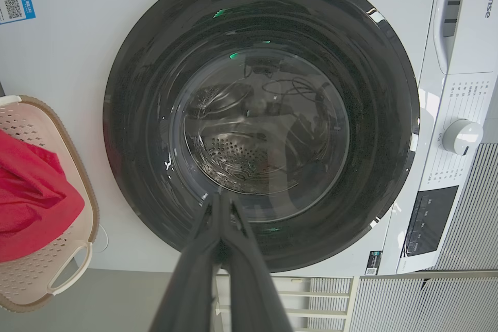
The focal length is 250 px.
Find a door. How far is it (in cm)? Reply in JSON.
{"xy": [260, 124], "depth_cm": 41.9}
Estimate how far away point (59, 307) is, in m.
0.523
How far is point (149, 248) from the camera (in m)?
0.506
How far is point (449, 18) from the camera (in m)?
0.303
